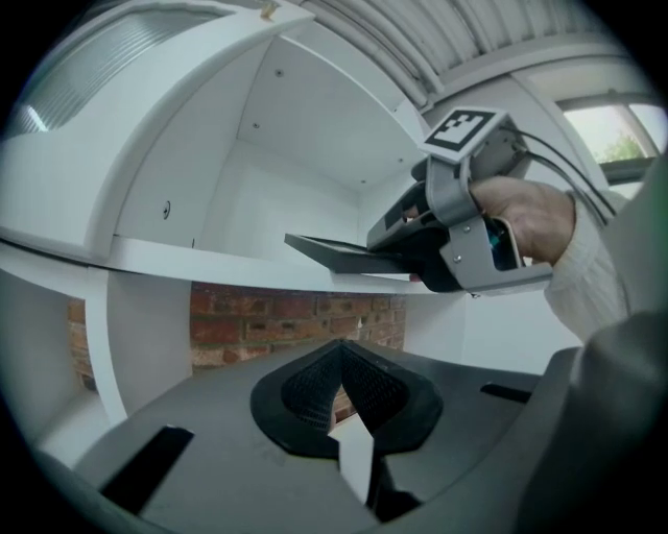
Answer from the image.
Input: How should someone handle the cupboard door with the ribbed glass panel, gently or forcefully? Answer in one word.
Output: Gently
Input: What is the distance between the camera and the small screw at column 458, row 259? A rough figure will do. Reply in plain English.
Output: I'd say 97 mm.
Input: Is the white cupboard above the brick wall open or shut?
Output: It's open.
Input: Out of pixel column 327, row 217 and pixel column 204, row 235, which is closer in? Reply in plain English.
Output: Pixel column 204, row 235 sits closer.
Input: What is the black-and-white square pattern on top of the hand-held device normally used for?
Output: It is a marker that lets a camera track the device's position and orientation.
